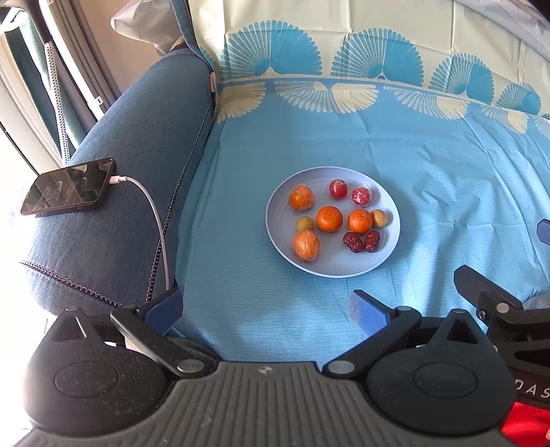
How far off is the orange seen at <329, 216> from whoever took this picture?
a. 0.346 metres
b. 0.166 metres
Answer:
a. 0.346 metres
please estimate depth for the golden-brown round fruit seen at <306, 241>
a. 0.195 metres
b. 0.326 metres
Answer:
b. 0.326 metres
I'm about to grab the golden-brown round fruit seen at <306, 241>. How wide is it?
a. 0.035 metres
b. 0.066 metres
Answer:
a. 0.035 metres
